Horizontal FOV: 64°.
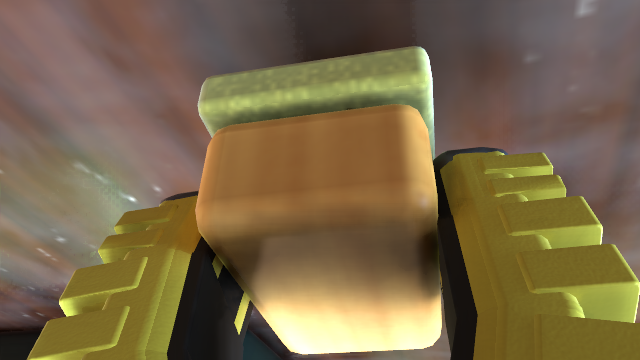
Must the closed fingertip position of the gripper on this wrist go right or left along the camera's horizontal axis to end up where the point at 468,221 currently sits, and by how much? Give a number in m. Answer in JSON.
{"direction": "right", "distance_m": 0.023}

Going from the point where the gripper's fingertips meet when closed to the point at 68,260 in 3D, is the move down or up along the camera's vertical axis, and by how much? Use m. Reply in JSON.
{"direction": "down", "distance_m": 0.027}

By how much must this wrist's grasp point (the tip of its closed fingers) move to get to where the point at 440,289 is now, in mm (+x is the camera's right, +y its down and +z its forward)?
(26, 10, 6)

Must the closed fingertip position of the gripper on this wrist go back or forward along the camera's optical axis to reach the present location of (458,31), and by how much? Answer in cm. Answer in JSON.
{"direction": "forward", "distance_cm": 2.9}

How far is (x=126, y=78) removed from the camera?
0.551 feet

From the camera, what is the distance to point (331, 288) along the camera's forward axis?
11.0cm

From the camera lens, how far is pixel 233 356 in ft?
0.348

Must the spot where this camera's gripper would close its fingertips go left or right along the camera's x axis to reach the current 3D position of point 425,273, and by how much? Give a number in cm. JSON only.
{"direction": "right", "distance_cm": 1.8}

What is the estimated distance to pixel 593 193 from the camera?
0.205 m

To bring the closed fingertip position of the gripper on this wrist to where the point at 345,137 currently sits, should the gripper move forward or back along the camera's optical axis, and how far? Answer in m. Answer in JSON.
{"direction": "back", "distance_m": 0.021}

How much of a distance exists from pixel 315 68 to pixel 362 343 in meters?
0.075

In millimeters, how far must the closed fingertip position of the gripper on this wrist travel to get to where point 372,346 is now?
38

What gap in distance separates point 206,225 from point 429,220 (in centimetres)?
4.1

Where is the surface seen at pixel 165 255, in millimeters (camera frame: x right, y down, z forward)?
(-30, 15, 99)

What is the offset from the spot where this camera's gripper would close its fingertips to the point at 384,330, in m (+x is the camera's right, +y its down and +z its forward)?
(0.013, 0.022, 0.012)

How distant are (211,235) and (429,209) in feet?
0.131

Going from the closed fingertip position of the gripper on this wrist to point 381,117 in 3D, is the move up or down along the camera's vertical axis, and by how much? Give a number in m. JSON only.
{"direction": "up", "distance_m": 0.029}

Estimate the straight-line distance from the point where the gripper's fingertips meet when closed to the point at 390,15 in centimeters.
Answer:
7.0

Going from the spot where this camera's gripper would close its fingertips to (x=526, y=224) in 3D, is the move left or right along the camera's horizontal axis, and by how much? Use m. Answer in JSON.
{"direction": "right", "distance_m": 0.031}

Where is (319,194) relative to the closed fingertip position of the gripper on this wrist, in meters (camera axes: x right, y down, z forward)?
(-0.003, -0.014, -0.027)
